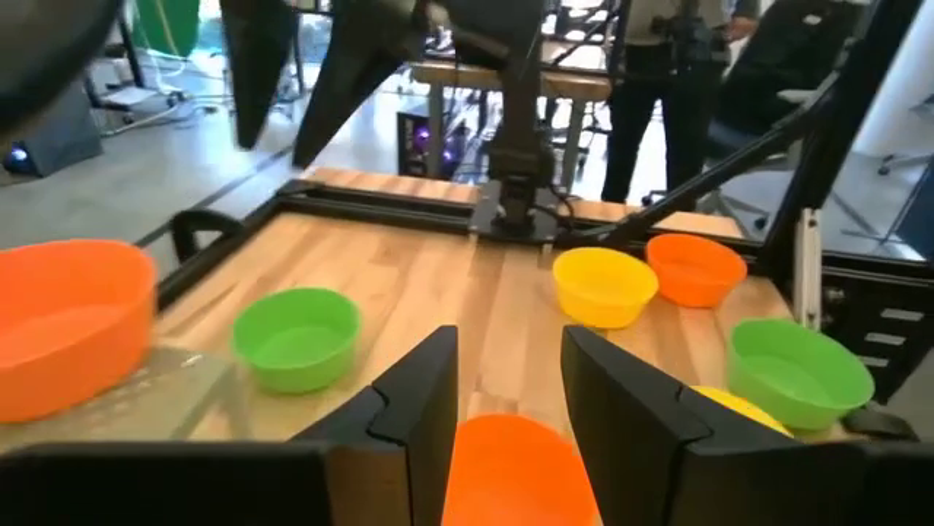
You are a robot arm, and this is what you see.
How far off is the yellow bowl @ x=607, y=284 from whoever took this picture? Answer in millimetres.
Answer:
The yellow bowl @ x=607, y=284 sits about 607 mm away.
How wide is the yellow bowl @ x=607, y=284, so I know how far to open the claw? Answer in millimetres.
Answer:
Around 121 mm across.
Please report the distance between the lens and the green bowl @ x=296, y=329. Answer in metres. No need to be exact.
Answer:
Roughly 0.51 m from the viewpoint.
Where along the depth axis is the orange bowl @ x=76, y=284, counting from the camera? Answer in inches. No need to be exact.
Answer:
11 in.
